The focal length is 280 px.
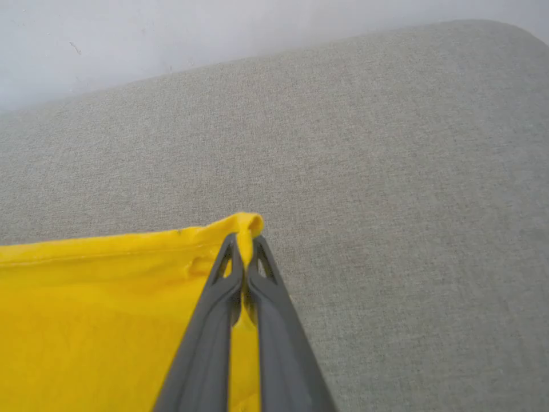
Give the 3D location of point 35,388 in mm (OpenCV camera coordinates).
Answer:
(-151, 116, 158)

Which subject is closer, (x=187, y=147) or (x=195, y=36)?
(x=187, y=147)

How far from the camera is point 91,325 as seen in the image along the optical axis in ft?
0.56

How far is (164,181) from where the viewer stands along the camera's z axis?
0.757 feet

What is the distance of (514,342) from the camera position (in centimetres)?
16.9

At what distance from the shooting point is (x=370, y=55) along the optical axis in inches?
11.96

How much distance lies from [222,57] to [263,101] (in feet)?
0.69

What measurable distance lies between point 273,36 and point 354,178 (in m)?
0.30

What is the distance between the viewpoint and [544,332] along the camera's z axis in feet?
0.56

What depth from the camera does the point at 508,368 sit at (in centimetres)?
16.3

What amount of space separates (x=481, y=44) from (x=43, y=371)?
1.571 feet

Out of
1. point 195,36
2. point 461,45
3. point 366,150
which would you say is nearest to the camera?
point 366,150

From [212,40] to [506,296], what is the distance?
0.43m

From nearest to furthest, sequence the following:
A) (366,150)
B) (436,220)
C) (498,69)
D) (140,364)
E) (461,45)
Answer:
1. (140,364)
2. (436,220)
3. (366,150)
4. (498,69)
5. (461,45)

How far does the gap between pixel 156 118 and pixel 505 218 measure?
0.30 m

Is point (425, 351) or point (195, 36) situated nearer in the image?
point (425, 351)

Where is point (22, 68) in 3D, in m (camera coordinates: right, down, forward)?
(-0.388, -0.214, 0.386)

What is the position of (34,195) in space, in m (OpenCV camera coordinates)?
(-0.222, -0.010, 0.236)

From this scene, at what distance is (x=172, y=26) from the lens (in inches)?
14.70

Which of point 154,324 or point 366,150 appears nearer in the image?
point 154,324

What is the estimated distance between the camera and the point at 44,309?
0.18 metres

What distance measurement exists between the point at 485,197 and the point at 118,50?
1.552 feet

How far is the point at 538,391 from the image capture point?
0.519ft
